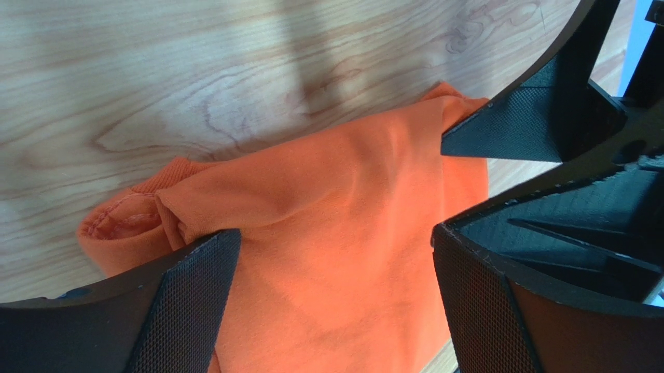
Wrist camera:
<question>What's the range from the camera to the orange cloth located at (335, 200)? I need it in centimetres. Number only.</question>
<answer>16.9</answer>
